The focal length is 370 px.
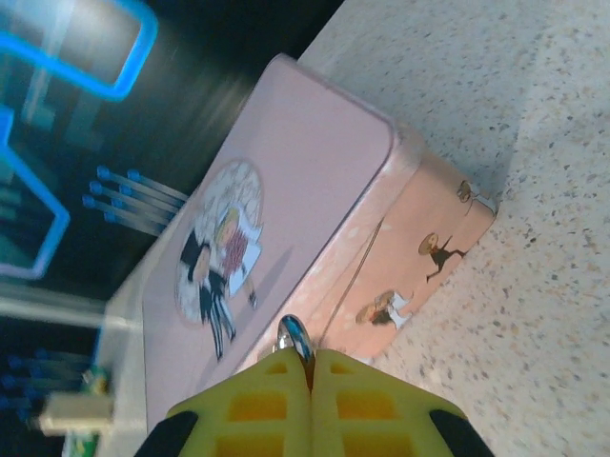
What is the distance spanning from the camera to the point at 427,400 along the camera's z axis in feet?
0.217

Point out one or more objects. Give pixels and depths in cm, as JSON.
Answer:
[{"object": "tiny thin metal key", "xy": [296, 335], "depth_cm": 9.3}]

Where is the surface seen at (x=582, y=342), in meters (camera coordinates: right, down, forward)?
(0.112, 0.045, 0.149)

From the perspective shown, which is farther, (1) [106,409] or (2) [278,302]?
(1) [106,409]

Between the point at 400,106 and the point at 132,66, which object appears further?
the point at 132,66

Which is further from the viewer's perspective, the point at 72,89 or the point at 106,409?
the point at 106,409

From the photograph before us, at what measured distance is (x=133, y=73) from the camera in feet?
1.501

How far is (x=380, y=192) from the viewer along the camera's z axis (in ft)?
0.493

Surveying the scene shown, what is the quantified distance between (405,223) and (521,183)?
0.239 feet

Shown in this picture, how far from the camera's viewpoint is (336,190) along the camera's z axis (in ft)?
0.539

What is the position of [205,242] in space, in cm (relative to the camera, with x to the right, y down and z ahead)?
(-7.1, 0.7, 26.2)

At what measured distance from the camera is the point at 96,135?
0.517 m

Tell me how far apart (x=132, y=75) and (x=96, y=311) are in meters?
0.591

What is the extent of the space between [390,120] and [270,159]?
0.302 ft

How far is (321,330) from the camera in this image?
184mm

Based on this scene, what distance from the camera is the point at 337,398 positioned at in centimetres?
7.0

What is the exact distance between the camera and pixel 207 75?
470 mm

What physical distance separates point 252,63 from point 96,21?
0.175 meters
